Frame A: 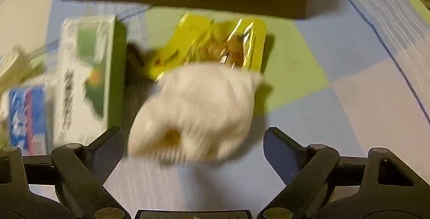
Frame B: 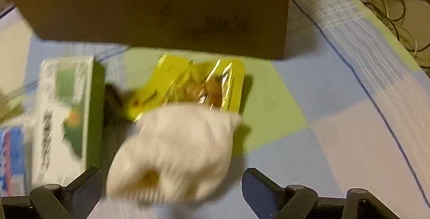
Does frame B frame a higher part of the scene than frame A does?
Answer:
yes
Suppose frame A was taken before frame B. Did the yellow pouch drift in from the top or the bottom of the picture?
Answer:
the top
